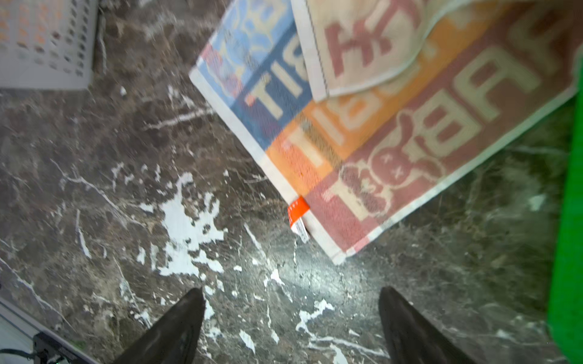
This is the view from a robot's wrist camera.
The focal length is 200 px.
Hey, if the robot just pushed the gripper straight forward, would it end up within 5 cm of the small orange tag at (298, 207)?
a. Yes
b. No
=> a
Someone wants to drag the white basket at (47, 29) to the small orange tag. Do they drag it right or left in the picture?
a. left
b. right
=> b
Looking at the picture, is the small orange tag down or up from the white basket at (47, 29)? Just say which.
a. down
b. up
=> a
